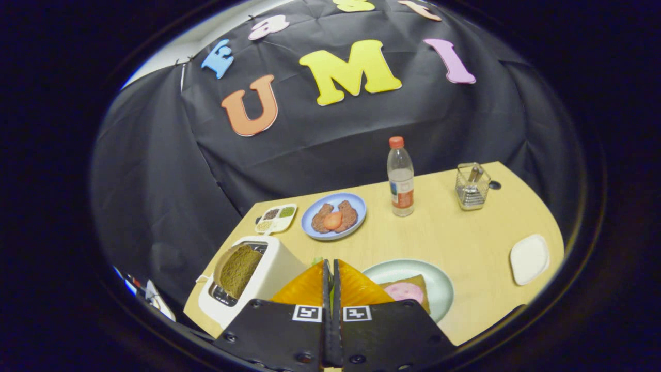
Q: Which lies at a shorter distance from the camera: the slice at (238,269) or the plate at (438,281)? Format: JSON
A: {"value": "slice"}
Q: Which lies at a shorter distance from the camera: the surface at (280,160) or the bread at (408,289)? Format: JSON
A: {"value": "bread at (408,289)"}
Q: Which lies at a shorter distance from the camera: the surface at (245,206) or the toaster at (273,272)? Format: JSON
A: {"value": "toaster at (273,272)"}
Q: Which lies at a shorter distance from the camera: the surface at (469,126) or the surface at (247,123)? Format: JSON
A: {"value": "surface at (469,126)"}
